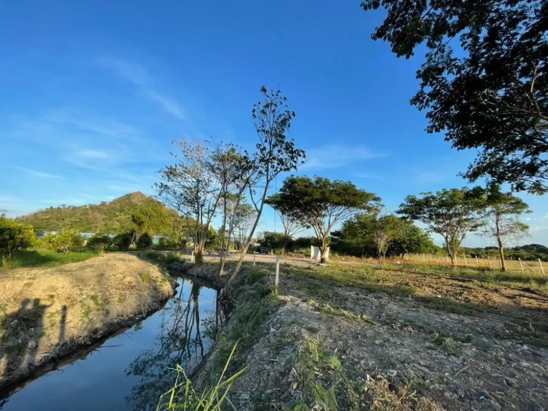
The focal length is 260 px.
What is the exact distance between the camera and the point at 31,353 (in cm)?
541

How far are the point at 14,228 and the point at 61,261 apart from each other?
7.59 feet

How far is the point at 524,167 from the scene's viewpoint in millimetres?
8903

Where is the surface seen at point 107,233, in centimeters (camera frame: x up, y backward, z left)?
(-440, -4085, 2644)

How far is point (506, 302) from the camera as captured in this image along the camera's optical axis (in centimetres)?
852

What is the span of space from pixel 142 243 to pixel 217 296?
2334 centimetres

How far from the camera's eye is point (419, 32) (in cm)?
567

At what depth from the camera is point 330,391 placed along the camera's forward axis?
7.37ft

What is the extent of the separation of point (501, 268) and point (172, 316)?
23.9 m

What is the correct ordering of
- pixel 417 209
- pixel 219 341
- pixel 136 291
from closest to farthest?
pixel 219 341
pixel 136 291
pixel 417 209

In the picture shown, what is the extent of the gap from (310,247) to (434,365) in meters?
38.6

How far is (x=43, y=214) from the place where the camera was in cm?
6247

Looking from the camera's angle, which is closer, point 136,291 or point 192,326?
point 192,326

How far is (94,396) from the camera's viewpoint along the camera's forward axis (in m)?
4.60

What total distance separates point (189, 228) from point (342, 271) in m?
20.3

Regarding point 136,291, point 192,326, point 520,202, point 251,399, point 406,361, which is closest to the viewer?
point 251,399

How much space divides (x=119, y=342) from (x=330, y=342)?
613 cm

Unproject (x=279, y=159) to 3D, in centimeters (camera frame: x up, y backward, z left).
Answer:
(214, -1206, -26)

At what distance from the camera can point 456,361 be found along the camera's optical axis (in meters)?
3.53

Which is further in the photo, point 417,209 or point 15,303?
point 417,209

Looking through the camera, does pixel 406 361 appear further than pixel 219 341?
No

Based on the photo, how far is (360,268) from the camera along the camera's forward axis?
1856 cm

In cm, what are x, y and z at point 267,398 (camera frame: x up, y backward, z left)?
(-197, -266, 7)
